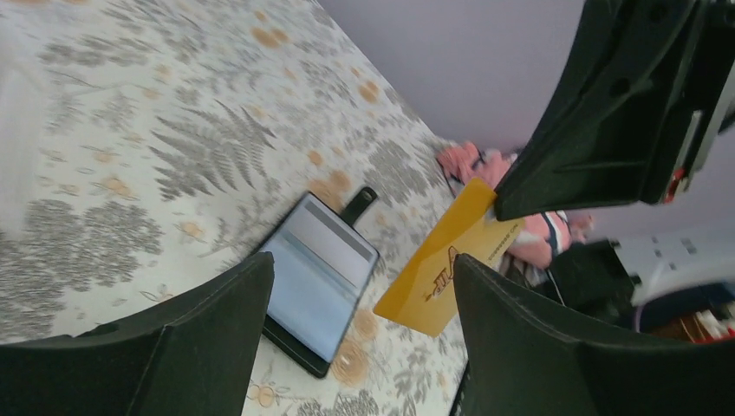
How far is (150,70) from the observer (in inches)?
13.60

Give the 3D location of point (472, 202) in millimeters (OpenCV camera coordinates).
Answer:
(51, -5, 183)

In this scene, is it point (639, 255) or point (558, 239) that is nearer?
point (639, 255)

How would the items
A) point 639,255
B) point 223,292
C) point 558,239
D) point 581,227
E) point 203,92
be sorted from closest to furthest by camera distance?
point 223,292 → point 203,92 → point 639,255 → point 558,239 → point 581,227

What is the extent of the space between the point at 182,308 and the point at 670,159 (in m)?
0.220

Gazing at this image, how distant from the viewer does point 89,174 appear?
25.7 centimetres

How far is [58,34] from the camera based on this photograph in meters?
0.304

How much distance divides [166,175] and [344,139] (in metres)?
0.249

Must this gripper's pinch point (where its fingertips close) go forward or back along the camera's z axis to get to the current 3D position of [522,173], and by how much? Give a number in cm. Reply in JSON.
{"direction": "forward", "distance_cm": 3.7}

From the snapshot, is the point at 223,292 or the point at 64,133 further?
the point at 64,133

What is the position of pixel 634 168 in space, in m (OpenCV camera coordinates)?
(0.138, -0.023, 0.192)

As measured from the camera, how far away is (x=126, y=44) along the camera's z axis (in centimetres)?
34.5

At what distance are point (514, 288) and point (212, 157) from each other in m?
0.304

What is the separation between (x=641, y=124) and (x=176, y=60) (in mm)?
398

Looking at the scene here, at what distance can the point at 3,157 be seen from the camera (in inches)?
8.82

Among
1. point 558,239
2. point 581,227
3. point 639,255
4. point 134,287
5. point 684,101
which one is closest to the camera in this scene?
point 684,101

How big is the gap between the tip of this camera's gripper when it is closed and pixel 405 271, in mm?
44

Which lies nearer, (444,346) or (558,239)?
(444,346)

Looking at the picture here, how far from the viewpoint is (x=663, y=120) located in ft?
0.580

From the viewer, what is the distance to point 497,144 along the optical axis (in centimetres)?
71.0

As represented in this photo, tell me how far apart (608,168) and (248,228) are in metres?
0.262

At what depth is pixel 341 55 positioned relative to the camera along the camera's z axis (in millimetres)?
645

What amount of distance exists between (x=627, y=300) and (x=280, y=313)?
0.367 metres

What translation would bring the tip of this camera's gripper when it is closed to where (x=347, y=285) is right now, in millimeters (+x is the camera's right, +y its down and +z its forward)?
(-18, 49, 193)

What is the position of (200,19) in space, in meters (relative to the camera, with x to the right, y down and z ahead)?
(-0.201, -0.229, 0.438)

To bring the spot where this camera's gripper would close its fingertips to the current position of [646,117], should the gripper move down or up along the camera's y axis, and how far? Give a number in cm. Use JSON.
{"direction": "up", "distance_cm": 6.5}

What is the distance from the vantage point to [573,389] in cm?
6.3
